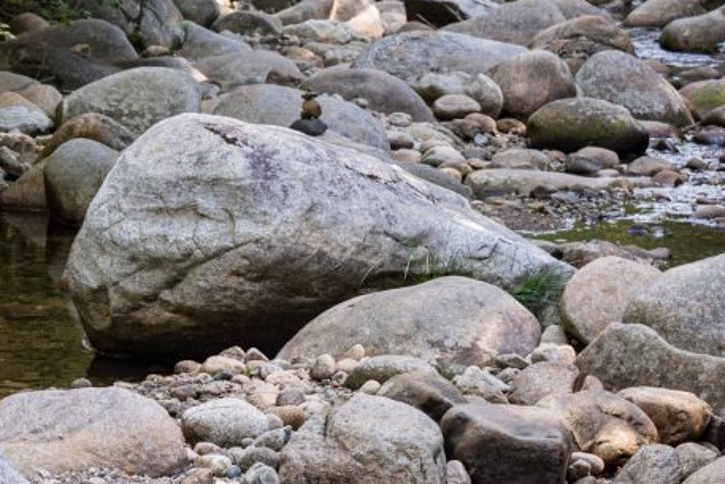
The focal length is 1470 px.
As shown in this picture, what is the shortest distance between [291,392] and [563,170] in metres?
7.16

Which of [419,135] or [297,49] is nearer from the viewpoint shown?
[419,135]

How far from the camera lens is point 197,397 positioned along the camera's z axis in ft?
24.4

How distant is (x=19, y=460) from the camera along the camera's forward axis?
6075 mm

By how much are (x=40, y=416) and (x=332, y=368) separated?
5.41ft

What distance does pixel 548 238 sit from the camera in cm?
1124

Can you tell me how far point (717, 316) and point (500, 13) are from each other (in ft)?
45.2

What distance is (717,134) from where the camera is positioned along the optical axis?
1528 cm

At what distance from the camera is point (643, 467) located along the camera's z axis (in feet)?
20.4

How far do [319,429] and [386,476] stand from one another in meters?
0.43

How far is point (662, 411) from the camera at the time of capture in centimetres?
671

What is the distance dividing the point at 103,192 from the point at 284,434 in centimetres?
240

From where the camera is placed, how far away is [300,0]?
2299 centimetres

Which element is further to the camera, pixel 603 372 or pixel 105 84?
pixel 105 84

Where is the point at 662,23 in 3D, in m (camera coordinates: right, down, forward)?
(4.56, -3.32, 22.92)

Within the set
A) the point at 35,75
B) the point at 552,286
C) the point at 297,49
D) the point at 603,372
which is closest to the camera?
the point at 603,372

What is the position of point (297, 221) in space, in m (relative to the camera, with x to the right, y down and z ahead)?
(-0.36, -0.11, 8.13)

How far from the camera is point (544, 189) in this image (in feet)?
42.5

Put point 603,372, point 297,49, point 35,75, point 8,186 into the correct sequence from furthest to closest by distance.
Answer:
point 297,49
point 35,75
point 8,186
point 603,372

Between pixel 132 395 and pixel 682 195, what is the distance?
734 centimetres

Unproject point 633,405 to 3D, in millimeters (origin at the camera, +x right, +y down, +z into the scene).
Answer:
(1234, 746, 6745)

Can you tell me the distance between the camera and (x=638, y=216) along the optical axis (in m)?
12.0

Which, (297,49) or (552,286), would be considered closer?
(552,286)
